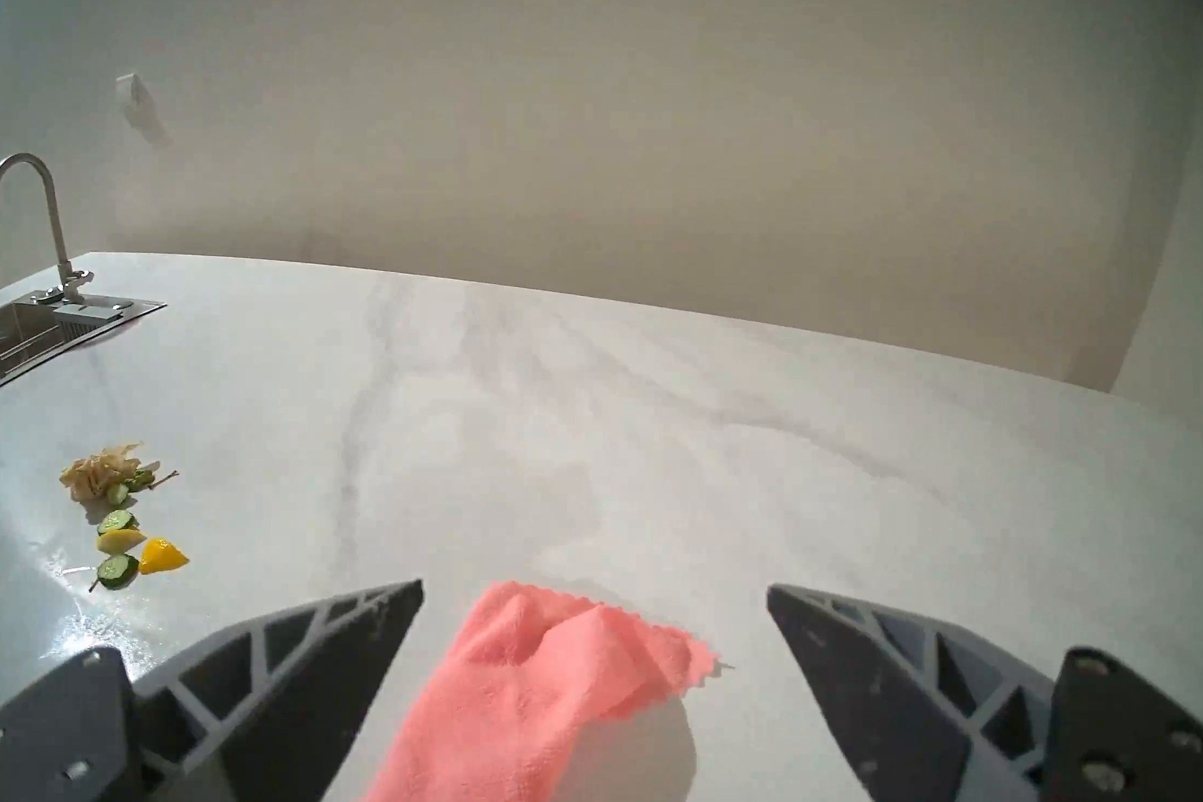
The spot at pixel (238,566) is 0.0cm above the countertop.
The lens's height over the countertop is 26.4cm.
